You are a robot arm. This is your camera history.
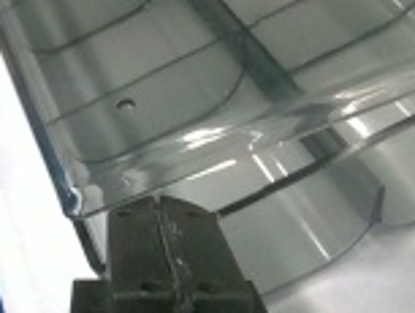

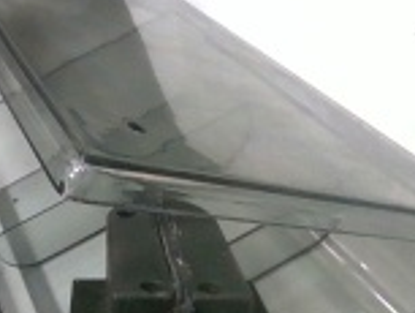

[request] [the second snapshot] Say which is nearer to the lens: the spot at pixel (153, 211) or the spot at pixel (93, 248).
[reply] Looks like the spot at pixel (153, 211).
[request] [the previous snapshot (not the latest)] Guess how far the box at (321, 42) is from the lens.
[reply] Roughly 19.5 centimetres from the viewpoint.
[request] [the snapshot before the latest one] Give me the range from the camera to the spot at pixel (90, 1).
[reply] It's about 22.7 centimetres away.
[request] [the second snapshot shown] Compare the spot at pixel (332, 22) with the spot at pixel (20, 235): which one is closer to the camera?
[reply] Looks like the spot at pixel (20, 235).
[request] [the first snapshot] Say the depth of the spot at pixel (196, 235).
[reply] It's about 9.4 centimetres away.
